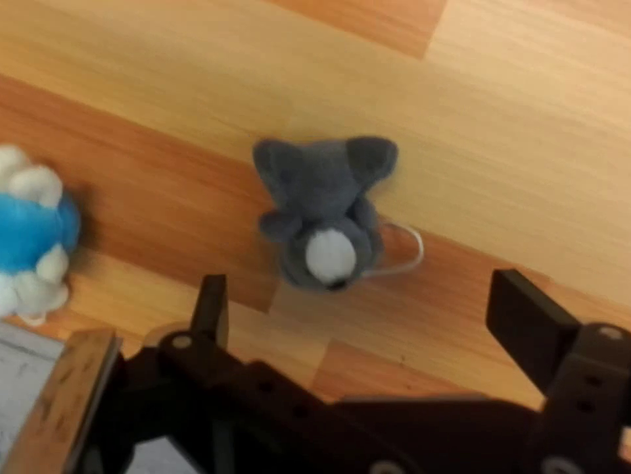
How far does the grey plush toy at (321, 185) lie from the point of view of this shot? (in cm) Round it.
about 18 cm

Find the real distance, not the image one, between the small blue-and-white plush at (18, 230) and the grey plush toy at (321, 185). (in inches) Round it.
about 5 in

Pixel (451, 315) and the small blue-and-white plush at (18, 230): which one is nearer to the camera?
the small blue-and-white plush at (18, 230)

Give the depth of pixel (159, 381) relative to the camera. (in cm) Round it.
about 11 cm

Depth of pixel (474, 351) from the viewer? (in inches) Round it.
about 9 in

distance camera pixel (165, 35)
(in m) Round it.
about 0.19 m

